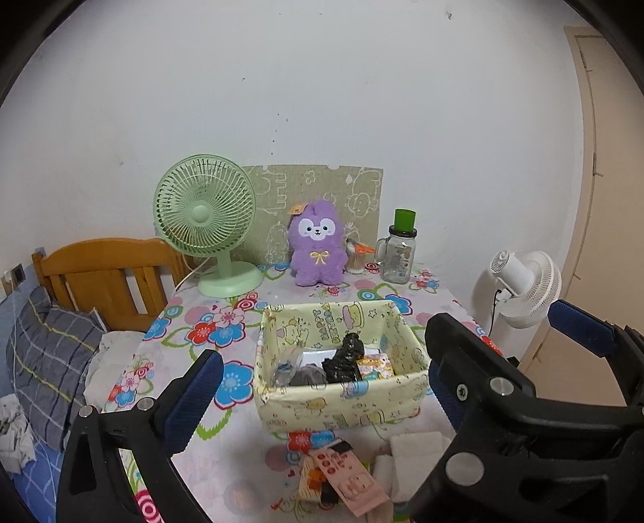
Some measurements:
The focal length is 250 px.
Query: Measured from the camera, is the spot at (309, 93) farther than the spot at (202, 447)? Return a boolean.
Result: true
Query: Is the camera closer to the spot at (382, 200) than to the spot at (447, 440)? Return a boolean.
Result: false
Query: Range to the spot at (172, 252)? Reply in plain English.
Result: That's 0.620 m.
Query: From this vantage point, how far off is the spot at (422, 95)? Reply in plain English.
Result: Its depth is about 0.517 m.
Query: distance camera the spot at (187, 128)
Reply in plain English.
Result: That's 0.503 m.
